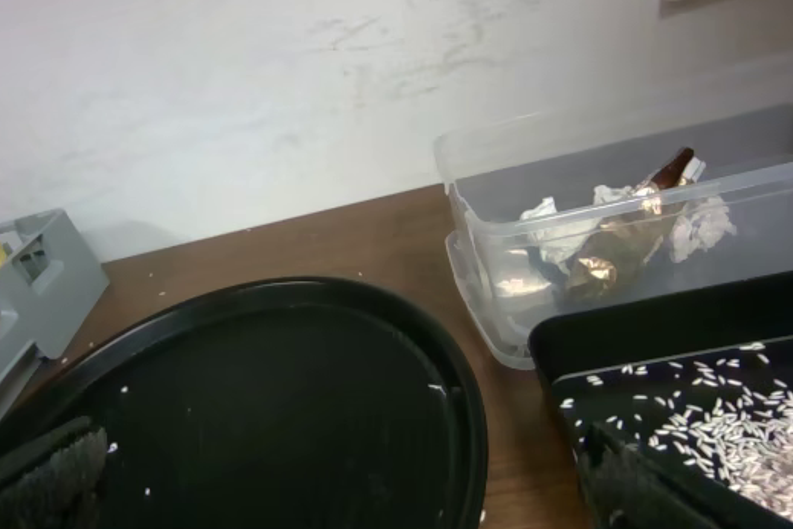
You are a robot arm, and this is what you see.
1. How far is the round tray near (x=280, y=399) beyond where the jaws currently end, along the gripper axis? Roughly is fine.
0.21 m.
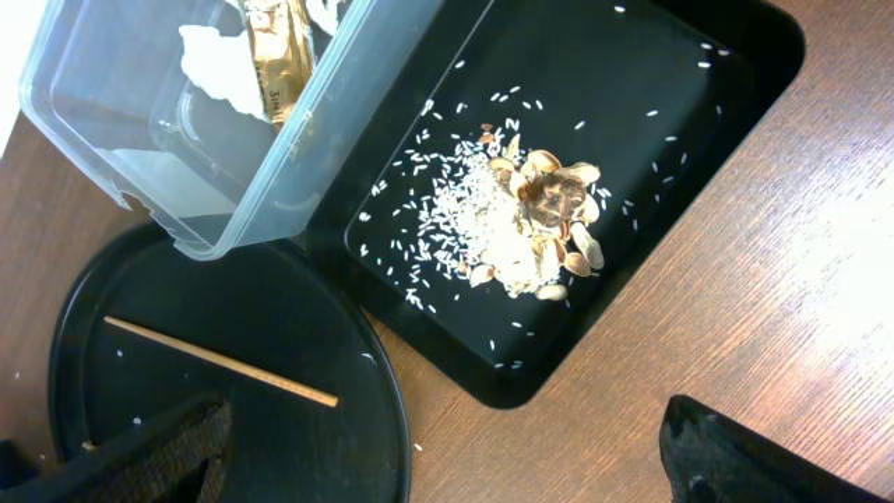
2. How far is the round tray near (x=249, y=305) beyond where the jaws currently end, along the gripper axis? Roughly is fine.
0.25 m.
